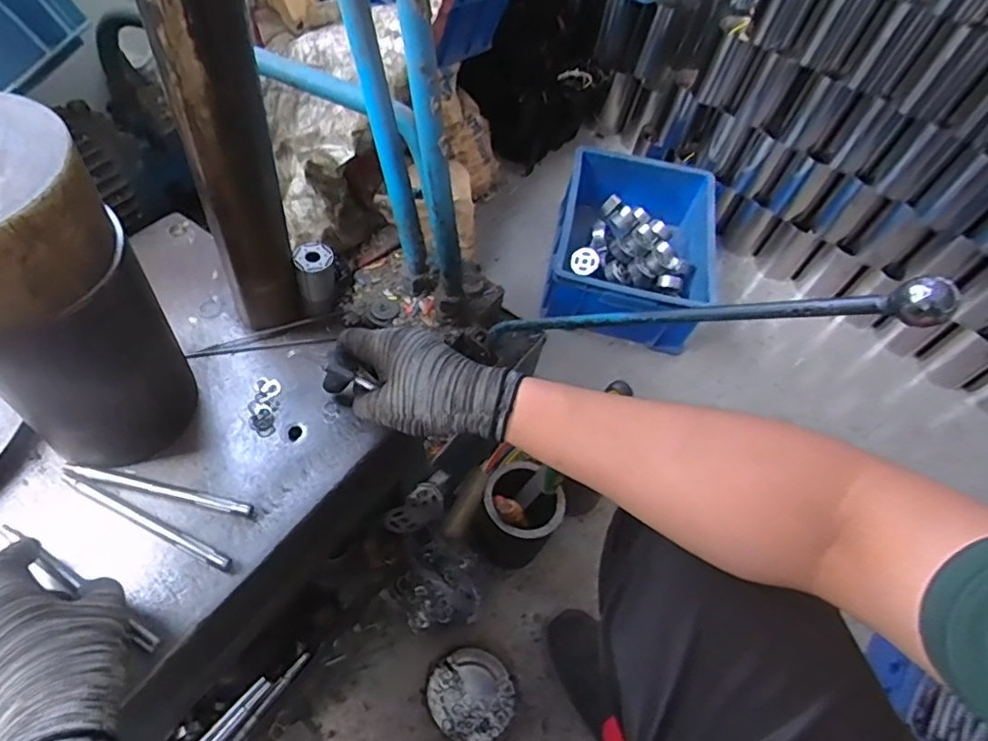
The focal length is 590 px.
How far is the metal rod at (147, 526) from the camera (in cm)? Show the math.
Endpoints: (62, 475), (231, 567)
True size ≈ 15.5 cm
Size in pixels = √((231 − 62)² + (567 − 475)²) = 192 px
Depth = focal length × true size / size in pixels = 590 × 15.5 / 192 = 47.6 cm
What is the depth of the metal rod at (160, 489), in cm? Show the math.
Endpoints: (64, 466), (256, 512)
True size ≈ 16.3 cm
Size in pixels = √((256 − 64)² + (512 − 466)²) = 197 px
Depth = focal length × true size / size in pixels = 590 × 16.3 / 197 = 48.8 cm
